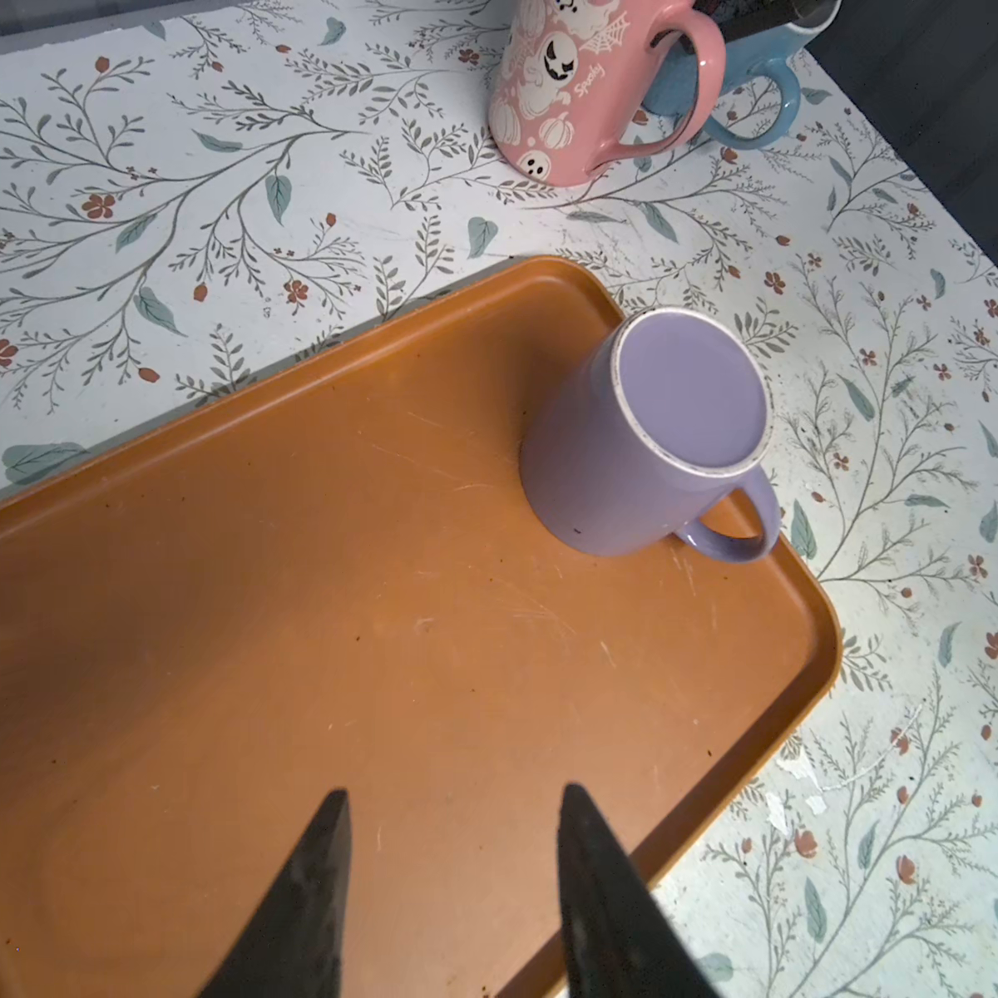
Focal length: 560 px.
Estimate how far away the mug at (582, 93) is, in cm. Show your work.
Real span: about 13.0 cm
Edge pixels: (492, 93), (719, 93)
Apparent span = 719 - 492 = 227 px
Distance from the camera = focal length * real span / apparent span = 560 * 13.0 / 227 = 32.1 cm
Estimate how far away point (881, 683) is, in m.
0.306
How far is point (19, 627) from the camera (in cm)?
22.3
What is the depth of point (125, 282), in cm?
28.1
